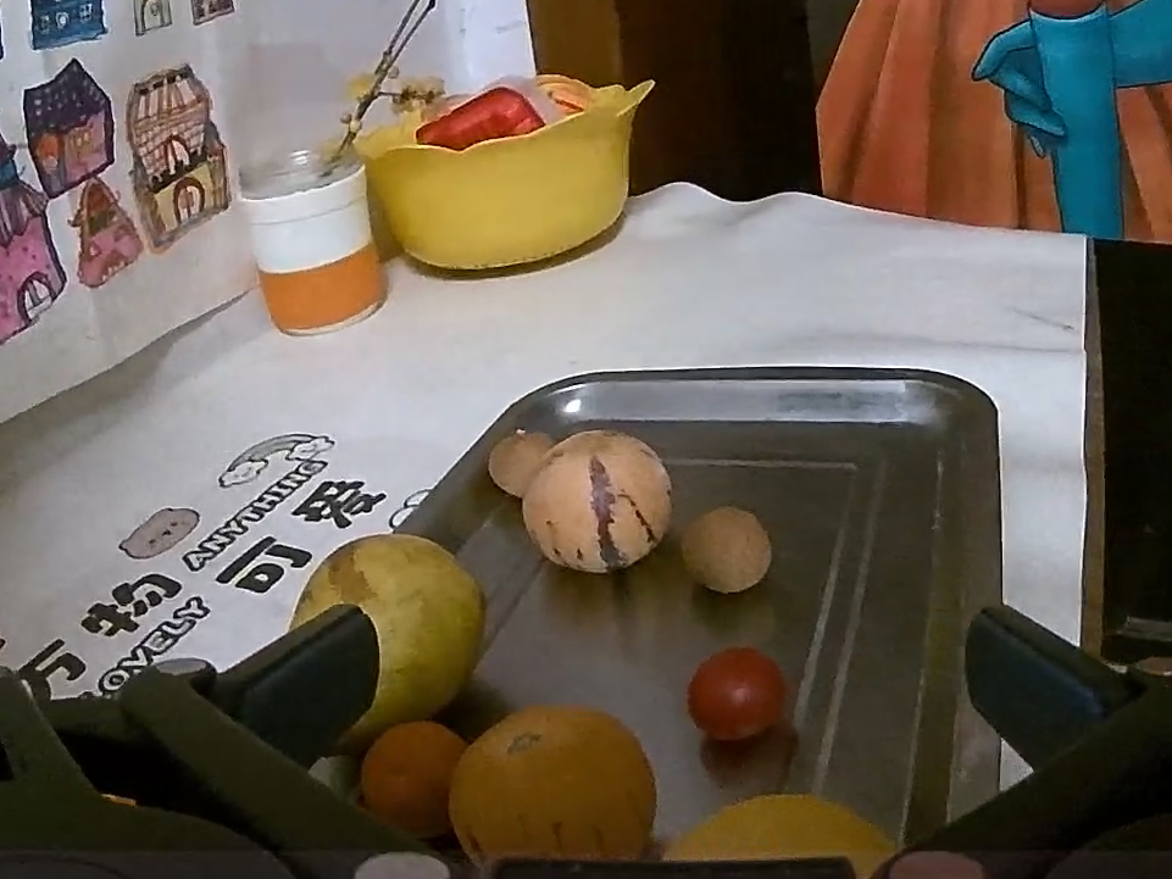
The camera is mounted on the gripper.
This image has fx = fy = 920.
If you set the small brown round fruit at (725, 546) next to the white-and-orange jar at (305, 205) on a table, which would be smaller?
small brown round fruit

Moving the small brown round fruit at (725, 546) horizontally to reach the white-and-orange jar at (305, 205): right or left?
left

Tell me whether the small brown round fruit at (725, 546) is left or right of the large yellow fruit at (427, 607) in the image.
right

